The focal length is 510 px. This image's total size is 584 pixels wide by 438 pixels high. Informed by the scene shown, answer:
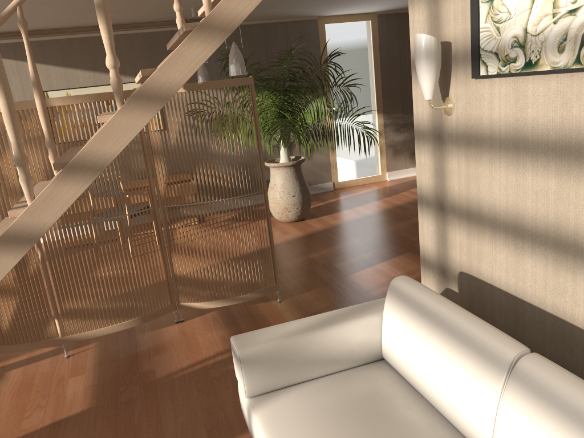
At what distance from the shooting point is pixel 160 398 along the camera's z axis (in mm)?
2747

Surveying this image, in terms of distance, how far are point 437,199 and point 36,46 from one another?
5366mm

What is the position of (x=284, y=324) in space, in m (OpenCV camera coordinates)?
(-0.03, 0.45, 2.16)

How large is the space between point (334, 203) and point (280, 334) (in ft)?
15.3

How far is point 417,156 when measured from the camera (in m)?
2.56

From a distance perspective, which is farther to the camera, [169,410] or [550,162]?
[169,410]

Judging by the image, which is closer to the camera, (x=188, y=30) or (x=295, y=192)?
(x=188, y=30)

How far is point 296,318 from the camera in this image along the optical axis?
3507mm

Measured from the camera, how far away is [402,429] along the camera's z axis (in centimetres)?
171

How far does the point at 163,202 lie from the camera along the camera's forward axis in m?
3.43

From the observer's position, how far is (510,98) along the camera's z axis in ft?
6.16

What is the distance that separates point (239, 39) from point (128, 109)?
486 cm

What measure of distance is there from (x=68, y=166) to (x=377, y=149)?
5964mm

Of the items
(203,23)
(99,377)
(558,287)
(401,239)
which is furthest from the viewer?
(401,239)

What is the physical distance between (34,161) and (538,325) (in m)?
2.81

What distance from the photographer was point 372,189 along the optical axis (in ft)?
23.7

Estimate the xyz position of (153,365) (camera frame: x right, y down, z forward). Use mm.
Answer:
(-852, 898, 3104)

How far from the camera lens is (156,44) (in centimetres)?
627

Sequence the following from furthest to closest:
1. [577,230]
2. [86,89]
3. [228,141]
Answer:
[228,141]
[86,89]
[577,230]

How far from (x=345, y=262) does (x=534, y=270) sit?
2.58 metres

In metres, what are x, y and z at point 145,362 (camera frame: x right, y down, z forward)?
(-0.91, 0.89, 3.15)

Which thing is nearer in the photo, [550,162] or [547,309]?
[550,162]

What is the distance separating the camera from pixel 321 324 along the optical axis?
2.13 m
